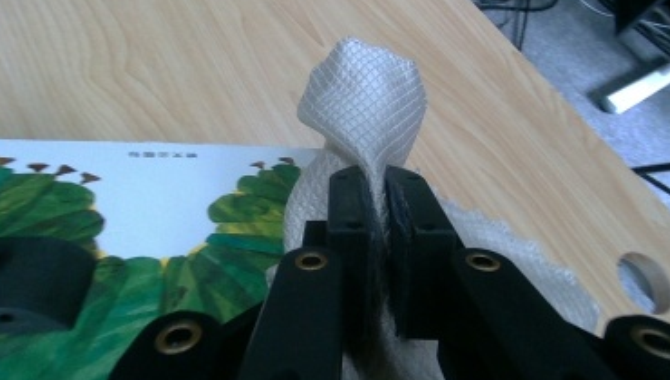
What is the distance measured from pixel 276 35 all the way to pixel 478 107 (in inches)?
7.72

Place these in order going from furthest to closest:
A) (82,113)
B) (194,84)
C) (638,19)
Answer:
(638,19)
(194,84)
(82,113)

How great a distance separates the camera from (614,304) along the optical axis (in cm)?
30.2

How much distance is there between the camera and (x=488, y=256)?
73 mm

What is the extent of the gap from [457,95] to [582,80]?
1297mm

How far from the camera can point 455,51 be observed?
0.389m

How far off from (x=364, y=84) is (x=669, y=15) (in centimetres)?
204.2

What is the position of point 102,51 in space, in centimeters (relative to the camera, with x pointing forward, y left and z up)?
(30.1, 18.1, 10.8)

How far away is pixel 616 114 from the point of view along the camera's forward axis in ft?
4.360

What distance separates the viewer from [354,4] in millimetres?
386

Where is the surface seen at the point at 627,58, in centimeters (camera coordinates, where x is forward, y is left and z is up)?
(148.6, -111.9, 50.3)

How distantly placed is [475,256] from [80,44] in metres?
0.341

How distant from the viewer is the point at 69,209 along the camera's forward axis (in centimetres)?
12.2

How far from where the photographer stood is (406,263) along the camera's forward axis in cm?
7.8

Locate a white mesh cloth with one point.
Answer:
(363, 102)

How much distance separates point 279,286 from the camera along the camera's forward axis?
0.215 feet

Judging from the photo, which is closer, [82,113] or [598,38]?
[82,113]
